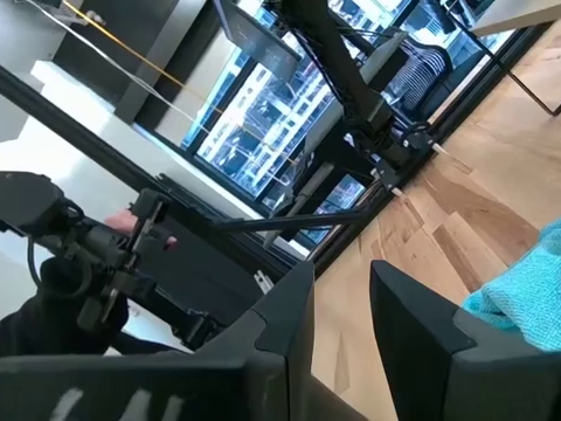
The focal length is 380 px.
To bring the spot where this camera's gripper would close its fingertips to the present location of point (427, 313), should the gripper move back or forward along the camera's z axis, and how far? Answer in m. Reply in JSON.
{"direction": "back", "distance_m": 0.038}

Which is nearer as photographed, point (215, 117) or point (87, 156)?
point (87, 156)

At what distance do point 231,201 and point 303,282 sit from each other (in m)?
3.64

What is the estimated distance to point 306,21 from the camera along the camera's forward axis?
0.56m

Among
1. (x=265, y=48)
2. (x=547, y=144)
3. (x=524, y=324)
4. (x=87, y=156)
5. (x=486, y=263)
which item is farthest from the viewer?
(x=265, y=48)

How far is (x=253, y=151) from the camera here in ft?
12.01

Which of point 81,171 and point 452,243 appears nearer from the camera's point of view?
point 452,243

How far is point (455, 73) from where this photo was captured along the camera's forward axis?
2.64 m

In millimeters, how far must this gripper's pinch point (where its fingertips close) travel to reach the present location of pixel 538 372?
70

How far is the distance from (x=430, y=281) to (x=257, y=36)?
1.17 meters

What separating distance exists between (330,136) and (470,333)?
1146 millimetres

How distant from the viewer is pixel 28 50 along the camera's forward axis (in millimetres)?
3433

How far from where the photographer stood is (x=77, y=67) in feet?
11.79

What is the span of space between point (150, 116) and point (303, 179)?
8.955ft

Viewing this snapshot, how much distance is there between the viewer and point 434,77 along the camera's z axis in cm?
267.3

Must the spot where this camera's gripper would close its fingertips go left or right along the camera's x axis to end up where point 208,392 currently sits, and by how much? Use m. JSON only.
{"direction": "left", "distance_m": 0.026}

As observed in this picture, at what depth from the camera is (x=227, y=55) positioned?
351.4 cm

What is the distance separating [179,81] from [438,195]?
343.0 cm

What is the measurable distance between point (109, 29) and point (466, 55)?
3.07 m

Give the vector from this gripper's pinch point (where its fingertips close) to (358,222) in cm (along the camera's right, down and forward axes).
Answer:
(14.0, 0.6, 65.4)

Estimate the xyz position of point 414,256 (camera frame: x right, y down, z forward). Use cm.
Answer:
(18.6, 6.4, 51.3)

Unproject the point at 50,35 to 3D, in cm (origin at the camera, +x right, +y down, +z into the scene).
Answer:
(-205.2, -156.8, 353.4)

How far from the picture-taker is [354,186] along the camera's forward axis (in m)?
1.24

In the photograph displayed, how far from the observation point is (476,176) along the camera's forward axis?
50.2cm

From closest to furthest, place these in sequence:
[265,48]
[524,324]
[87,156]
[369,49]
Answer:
1. [524,324]
2. [87,156]
3. [265,48]
4. [369,49]

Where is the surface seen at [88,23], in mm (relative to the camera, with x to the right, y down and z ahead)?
(-1716, -1671, 3508)

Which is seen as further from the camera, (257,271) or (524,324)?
(257,271)
